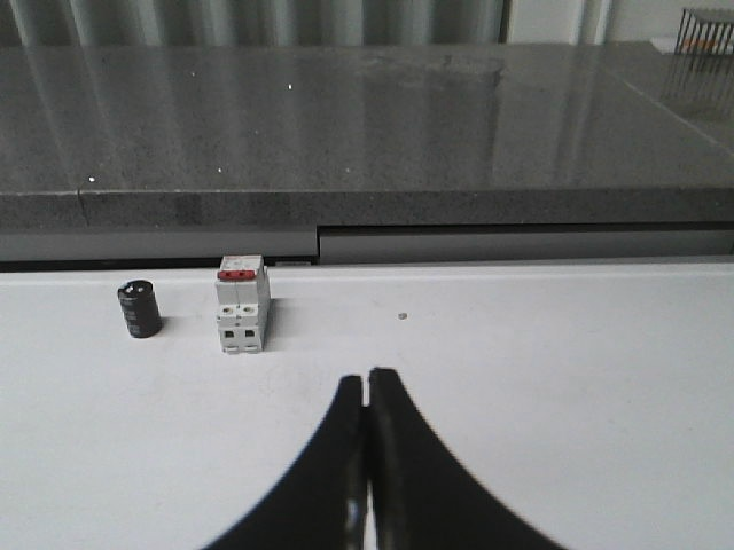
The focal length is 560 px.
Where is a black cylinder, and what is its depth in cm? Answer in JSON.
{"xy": [135, 295], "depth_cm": 50.4}
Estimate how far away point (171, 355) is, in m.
0.51
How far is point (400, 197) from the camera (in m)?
0.56
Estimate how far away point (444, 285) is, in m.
0.59
